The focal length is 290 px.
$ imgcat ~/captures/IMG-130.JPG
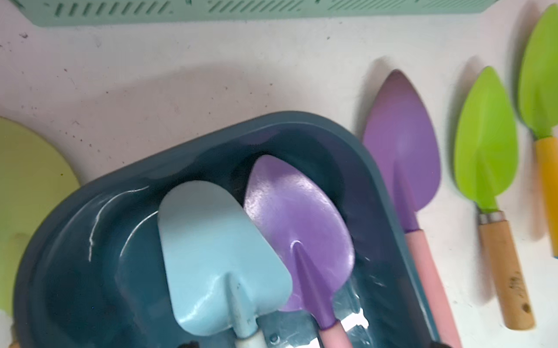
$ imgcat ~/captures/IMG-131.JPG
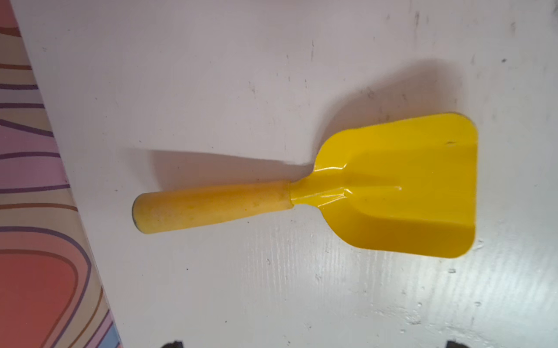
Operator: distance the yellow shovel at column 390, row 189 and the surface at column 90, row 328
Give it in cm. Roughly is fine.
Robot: About 36 cm.
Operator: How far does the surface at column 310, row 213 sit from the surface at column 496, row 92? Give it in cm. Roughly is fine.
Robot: About 12 cm.
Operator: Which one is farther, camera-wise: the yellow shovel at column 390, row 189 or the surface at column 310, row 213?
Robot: The surface at column 310, row 213.
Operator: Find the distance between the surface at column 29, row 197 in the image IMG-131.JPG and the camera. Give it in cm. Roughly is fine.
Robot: About 28 cm.
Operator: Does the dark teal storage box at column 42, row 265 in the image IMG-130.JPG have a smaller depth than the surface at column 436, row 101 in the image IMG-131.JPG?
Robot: Yes.
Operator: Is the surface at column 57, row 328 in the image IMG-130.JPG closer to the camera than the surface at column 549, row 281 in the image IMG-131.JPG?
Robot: Yes.
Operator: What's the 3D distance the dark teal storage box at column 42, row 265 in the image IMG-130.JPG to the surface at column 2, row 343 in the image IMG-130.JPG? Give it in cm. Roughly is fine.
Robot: About 9 cm.
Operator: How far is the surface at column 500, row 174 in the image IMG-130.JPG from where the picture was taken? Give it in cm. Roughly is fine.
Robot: About 24 cm.
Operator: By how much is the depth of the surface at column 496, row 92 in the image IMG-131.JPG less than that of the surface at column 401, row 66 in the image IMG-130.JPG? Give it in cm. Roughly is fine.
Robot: 9 cm.
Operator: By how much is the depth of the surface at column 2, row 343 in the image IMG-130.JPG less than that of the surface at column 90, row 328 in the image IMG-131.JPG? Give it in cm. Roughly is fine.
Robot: 17 cm.
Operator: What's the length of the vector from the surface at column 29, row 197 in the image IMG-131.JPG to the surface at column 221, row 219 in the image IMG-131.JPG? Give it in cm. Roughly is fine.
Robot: About 21 cm.
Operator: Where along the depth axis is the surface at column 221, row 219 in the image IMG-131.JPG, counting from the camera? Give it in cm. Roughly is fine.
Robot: About 19 cm.
